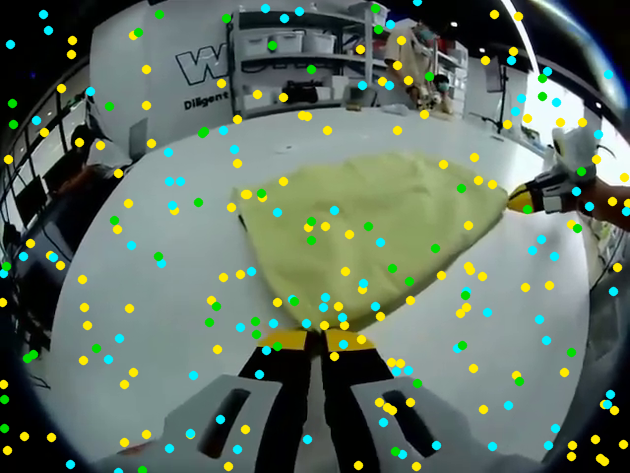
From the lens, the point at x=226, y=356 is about 107 millimetres away.
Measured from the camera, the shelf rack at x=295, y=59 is 1916 millimetres away.
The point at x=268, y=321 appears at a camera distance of 128 millimetres.
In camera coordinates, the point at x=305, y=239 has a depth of 170 millimetres.
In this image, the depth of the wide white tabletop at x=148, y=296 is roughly 135 millimetres.
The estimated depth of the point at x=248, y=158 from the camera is 368 millimetres.
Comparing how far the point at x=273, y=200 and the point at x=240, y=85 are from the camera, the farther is the point at x=240, y=85.
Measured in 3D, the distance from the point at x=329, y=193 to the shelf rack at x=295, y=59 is 2769 millimetres.
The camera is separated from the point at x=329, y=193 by 224 millimetres.
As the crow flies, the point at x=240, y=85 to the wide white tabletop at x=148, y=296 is 1957 millimetres.
